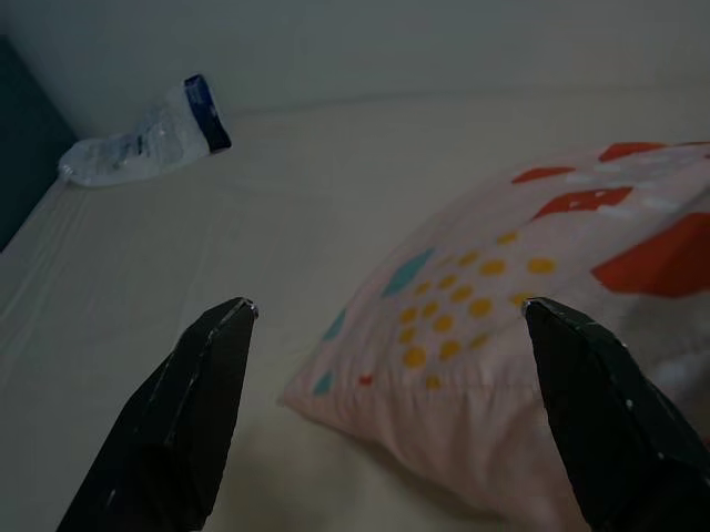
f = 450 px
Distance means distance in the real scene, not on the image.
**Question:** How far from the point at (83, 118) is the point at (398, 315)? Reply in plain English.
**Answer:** About 866 millimetres, straight-line.

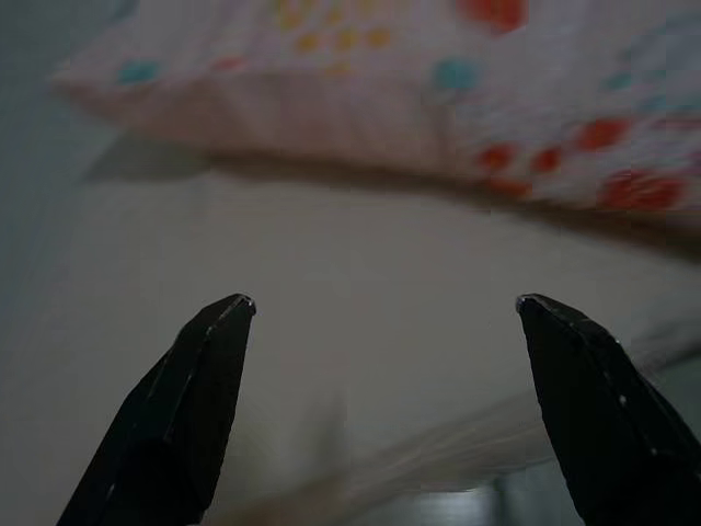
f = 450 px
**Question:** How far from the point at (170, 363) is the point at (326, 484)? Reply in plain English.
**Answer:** About 275 millimetres, straight-line.

